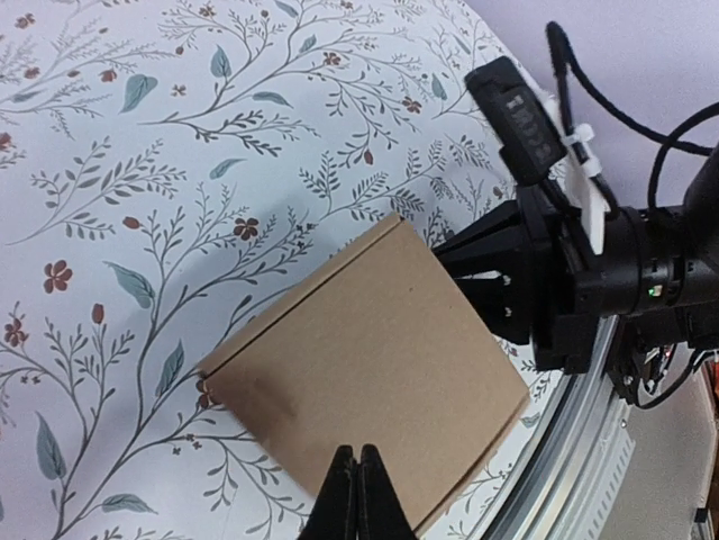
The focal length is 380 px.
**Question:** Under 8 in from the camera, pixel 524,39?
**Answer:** No

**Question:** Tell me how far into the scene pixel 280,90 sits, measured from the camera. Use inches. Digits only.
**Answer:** 9.5

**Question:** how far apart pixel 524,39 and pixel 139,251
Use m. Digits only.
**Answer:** 0.558

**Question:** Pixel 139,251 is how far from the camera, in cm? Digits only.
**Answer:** 17.2

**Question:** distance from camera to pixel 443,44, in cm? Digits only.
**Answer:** 35.6

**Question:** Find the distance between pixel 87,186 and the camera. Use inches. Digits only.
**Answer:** 6.5

